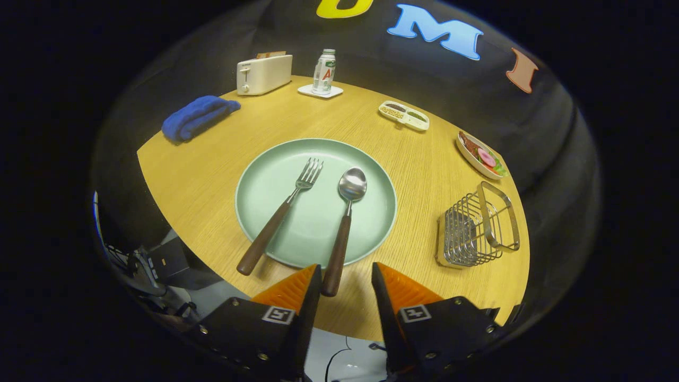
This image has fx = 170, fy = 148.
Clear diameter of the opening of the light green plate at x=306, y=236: 19.5 cm
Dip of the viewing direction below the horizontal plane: 54°
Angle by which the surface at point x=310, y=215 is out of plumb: 89°
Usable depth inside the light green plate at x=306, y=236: 2.4 cm
